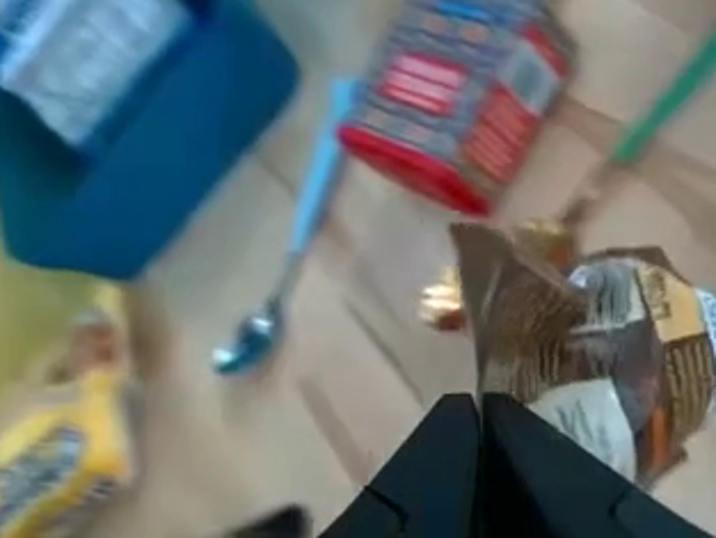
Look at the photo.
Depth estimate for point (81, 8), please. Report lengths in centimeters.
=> Approx. 45.9 cm.
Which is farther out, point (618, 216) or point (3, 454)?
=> Point (3, 454).
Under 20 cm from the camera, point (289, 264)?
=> Nope.
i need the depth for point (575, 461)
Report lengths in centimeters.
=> Approx. 8.0 cm.
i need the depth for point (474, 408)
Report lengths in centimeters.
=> Approx. 10.1 cm.
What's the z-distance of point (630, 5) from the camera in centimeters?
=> Approx. 29.7 cm.
